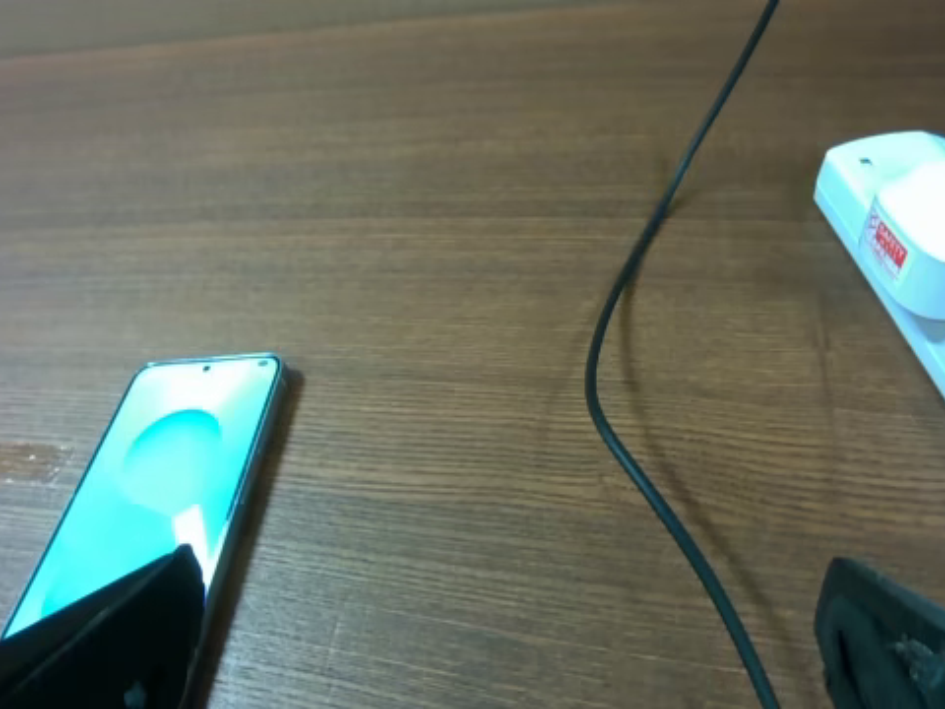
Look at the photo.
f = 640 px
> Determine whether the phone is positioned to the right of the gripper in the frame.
No
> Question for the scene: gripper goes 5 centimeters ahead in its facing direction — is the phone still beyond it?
Yes
